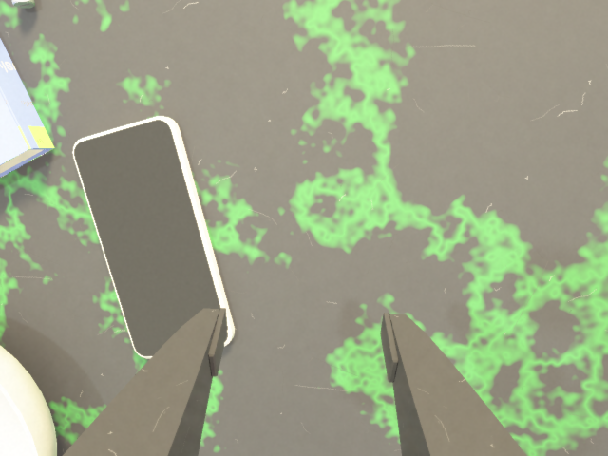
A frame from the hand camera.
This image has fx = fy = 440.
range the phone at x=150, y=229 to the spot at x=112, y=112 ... 7 cm
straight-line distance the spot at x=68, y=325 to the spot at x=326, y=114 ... 22 cm
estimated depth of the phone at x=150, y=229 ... 26 cm
